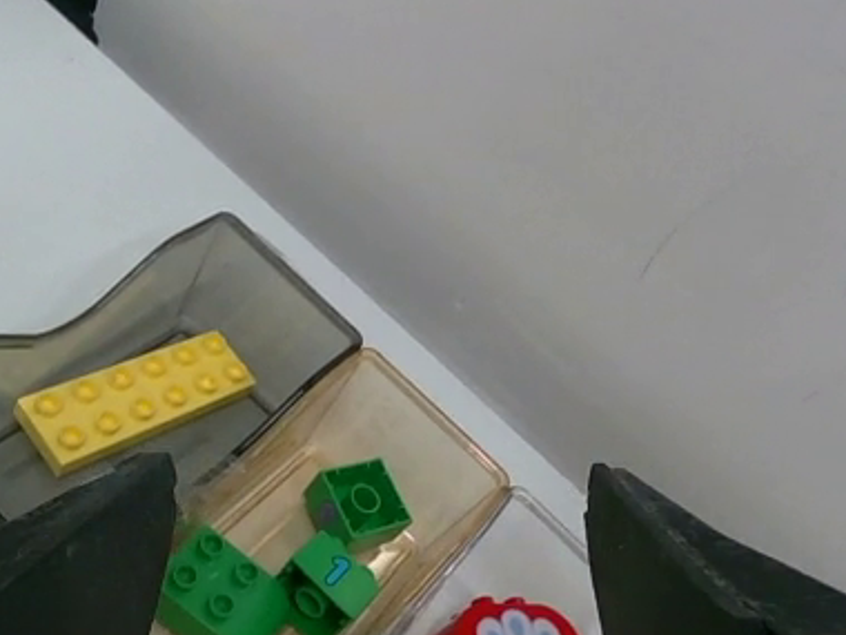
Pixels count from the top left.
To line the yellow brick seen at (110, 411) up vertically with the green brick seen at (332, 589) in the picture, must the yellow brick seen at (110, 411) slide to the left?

no

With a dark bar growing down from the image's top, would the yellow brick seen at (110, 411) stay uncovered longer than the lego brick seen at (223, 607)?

no

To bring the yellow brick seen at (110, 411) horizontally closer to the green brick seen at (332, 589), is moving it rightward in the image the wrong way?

no

